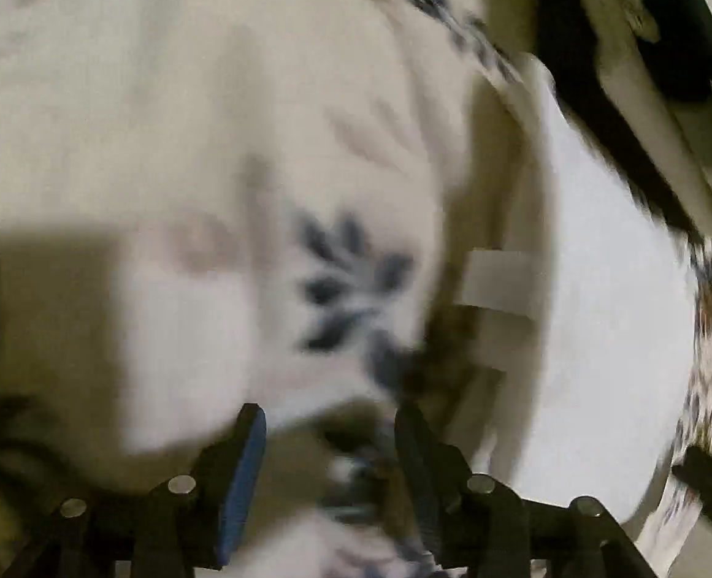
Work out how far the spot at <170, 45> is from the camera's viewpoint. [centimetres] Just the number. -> 10.7
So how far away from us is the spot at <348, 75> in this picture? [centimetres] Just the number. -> 13.7
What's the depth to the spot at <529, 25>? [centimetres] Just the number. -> 22.1
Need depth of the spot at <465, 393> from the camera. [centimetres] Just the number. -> 14.2
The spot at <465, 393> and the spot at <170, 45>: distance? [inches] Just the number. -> 7.0
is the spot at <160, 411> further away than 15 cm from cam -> no
